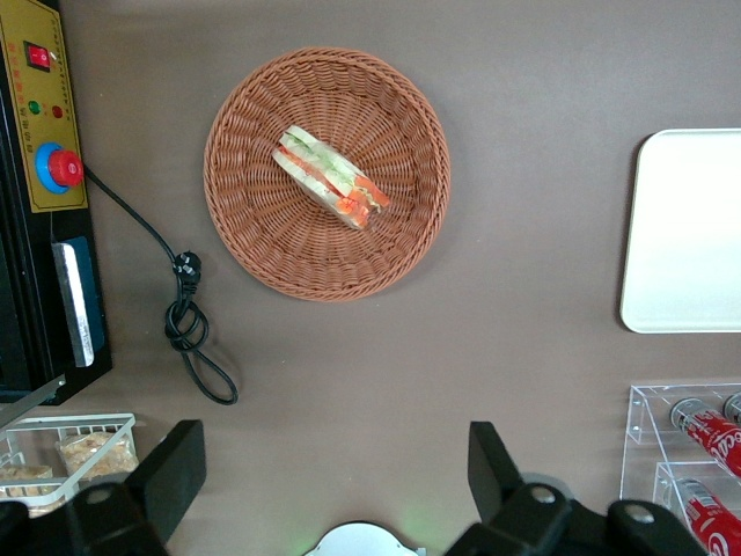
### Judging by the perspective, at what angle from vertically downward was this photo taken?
13°

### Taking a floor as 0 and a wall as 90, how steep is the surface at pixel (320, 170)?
44°

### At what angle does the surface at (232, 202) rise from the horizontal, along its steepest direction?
57°

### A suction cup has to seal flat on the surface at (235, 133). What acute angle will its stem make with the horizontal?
29°

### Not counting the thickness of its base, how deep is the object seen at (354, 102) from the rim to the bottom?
0.045 m

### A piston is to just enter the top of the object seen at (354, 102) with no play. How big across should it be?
0.273 m

